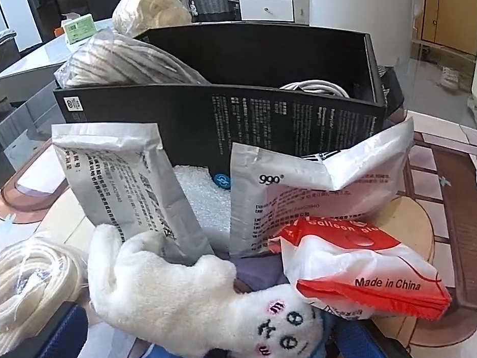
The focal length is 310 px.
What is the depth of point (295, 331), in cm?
10.1
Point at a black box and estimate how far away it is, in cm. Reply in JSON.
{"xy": [246, 112], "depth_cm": 12.3}
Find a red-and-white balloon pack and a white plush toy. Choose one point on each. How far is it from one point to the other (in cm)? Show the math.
Red-and-white balloon pack: pixel (363, 265), depth ≈ 8.4 cm
White plush toy: pixel (196, 305), depth ≈ 9.9 cm
Offset across the image ≈ 5.2 cm
Depth offset = 9.9 - 8.4 = 1.5 cm
Straight-line distance = √(offset across the image² + depth offset²) = √(5.2² + 1.5²) = 5.4 cm
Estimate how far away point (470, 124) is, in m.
0.210
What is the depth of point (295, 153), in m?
0.129
